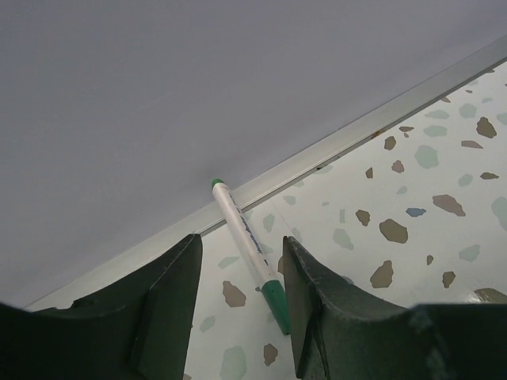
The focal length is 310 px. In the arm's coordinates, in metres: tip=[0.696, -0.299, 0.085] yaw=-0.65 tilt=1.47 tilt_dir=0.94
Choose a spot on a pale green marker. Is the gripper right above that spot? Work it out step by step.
Pale green marker: at (264, 275)
Going straight down, the gripper lands at: (266, 282)
Error right in the picture ≈ -0.001 m
Error up in the picture ≈ 0.006 m
Picture right, in the arm's axes = (cos(yaw), sin(yaw)) = (cos(-0.65), sin(-0.65)) = (0.796, -0.605)
Picture up, in the arm's axes = (-sin(yaw), cos(yaw)) = (0.605, 0.796)
Move = error right × picture right + error up × picture up = -0.001 × (0.796, -0.605) + 0.006 × (0.605, 0.796) = (0.003, 0.005) m
New position = tip + move = (0.696, -0.299) + (0.003, 0.005) = (0.699, -0.294) m
Distance to move = √(0.003² + 0.005²) = 0.006 m
Lined up (within 0.02 m)? 0.006 < 0.02, so yes
